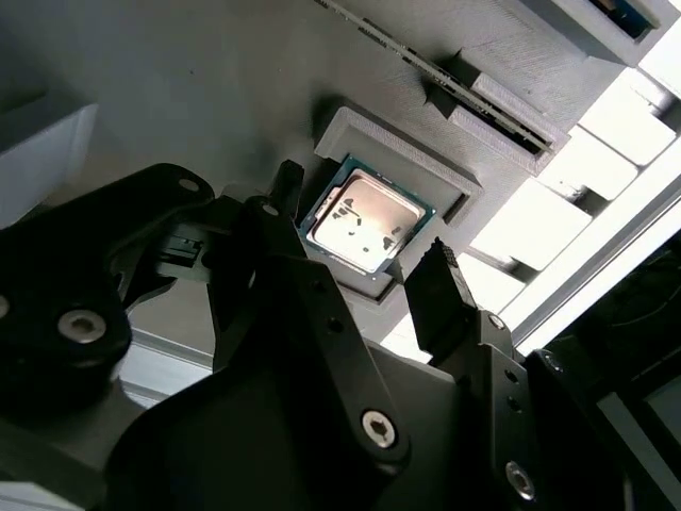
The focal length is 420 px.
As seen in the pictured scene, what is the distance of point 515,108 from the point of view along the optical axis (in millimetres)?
116

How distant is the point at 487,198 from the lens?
0.158 meters

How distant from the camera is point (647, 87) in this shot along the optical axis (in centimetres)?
14.6

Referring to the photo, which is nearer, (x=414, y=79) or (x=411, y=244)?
(x=414, y=79)

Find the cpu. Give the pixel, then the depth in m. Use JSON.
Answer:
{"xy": [366, 219], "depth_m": 0.147}

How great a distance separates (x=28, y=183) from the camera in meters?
0.120

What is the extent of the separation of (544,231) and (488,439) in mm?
128

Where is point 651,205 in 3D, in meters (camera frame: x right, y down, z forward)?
(0.129, -0.019, 0.172)

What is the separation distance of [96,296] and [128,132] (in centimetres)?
9.4

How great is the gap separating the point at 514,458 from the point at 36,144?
13.7cm

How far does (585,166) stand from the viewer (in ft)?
0.531

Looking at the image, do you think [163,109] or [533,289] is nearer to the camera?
[163,109]

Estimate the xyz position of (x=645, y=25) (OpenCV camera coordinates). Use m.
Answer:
(0.077, -0.057, 0.105)

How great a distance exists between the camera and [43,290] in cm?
6.3

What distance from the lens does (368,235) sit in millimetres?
150

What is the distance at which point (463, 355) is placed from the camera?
0.108 m

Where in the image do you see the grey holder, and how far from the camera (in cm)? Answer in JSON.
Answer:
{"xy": [396, 147], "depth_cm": 13.6}

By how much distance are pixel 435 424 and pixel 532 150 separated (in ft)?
0.292

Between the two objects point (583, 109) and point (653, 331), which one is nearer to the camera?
point (583, 109)
